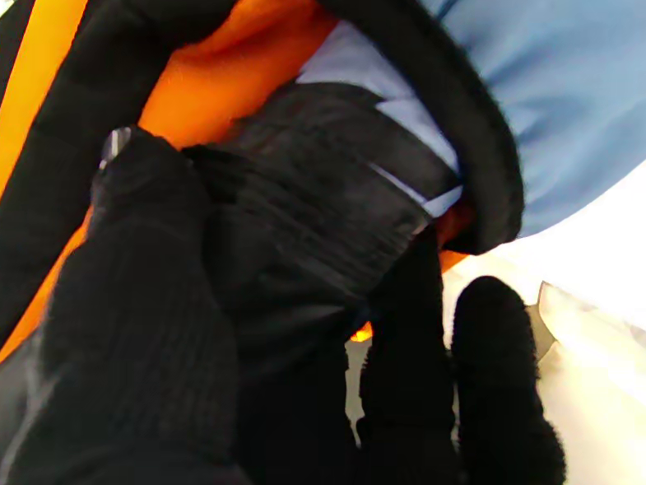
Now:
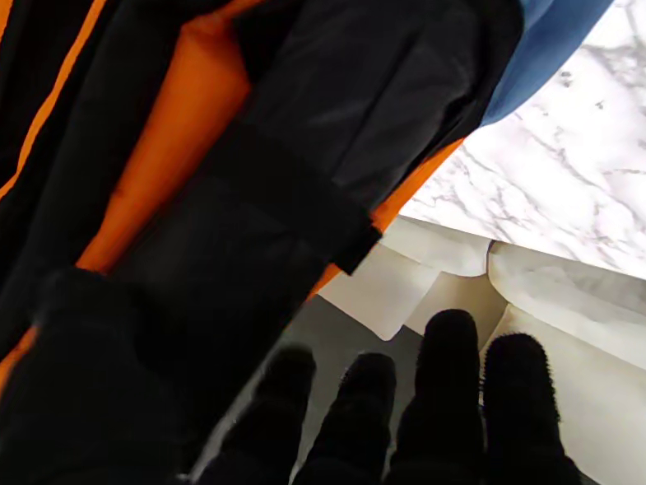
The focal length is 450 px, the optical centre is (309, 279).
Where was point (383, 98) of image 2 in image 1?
moved
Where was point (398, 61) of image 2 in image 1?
moved
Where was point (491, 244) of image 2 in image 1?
hidden
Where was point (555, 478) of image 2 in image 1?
on the gripper
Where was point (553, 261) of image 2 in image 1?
hidden
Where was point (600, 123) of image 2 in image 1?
out of view
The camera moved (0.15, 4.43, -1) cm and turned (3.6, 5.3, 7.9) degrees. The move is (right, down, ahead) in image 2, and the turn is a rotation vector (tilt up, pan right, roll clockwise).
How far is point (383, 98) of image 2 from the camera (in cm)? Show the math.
In image 1: it moved, so can't triangulate
Estimated depth ≈ 8.5 cm
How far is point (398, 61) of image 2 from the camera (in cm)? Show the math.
In image 1: it moved, so can't triangulate
Estimated depth ≈ 8.3 cm
